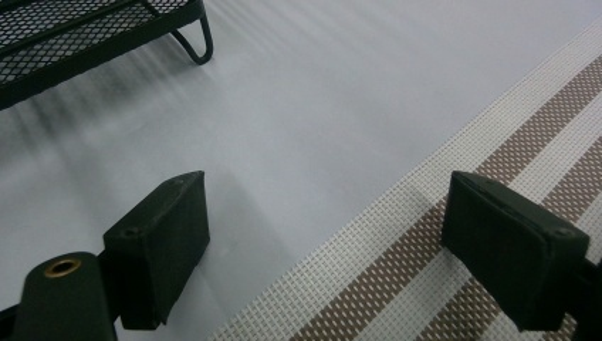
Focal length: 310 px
Prompt: Tell me the distance from the viewpoint to the spot at pixel x=44, y=19.
1) 321 mm
2) 469 mm
3) 150 mm
4) 219 mm
Response: 3)

Prompt: Tell me the distance from the viewpoint to the spot at pixel x=462, y=74.
1) 137 mm
2) 97 mm
3) 194 mm
Response: 1)

Prompt: Tell me the distance from the viewpoint to the spot at pixel x=365, y=205.
1) 208 mm
2) 107 mm
Response: 2)

Prompt: Tell me the distance from the viewpoint to the spot at pixel x=271, y=252.
1) 68 mm
2) 99 mm
Response: 2)

